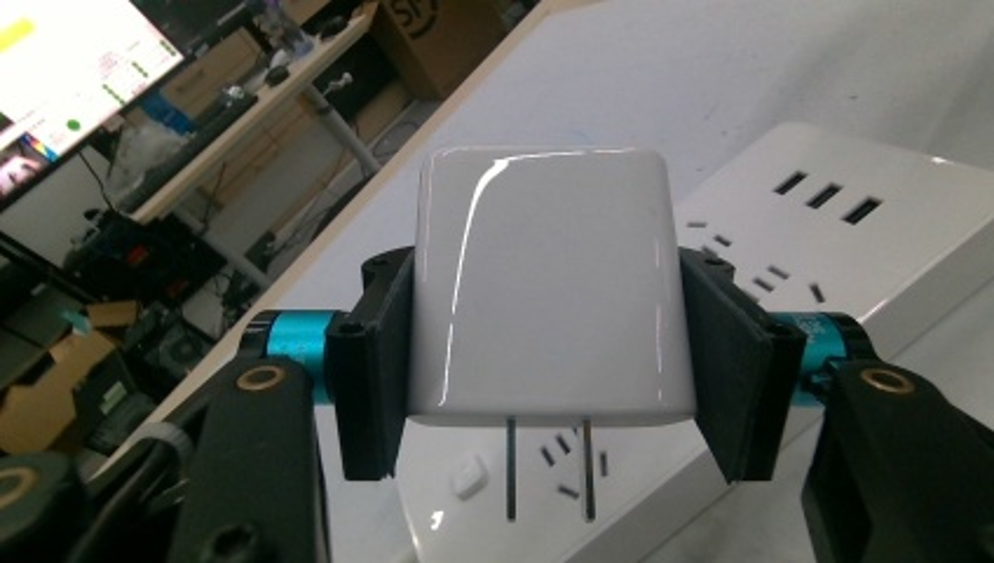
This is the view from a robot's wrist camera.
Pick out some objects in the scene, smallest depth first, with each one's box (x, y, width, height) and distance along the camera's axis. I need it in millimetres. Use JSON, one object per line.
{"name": "white power strip", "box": [399, 124, 595, 439], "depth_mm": 155}
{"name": "wooden desk", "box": [129, 5, 251, 281], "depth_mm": 1177}
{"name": "computer monitor", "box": [0, 0, 183, 211], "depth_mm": 1266}
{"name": "black keyboard", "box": [115, 94, 143, 119], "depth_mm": 1390}
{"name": "cardboard box", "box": [0, 303, 138, 152], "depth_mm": 1871}
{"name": "cardboard box", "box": [370, 0, 136, 99], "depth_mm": 2456}

